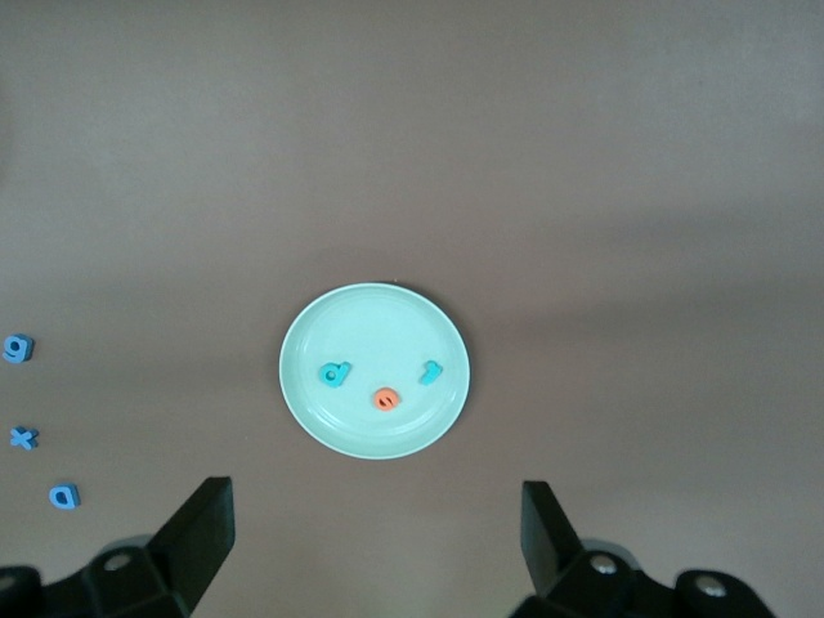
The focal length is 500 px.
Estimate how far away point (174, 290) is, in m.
0.522
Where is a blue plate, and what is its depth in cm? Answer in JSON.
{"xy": [374, 359], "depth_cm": 52.6}
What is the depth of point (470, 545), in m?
0.591
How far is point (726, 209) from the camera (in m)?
0.475
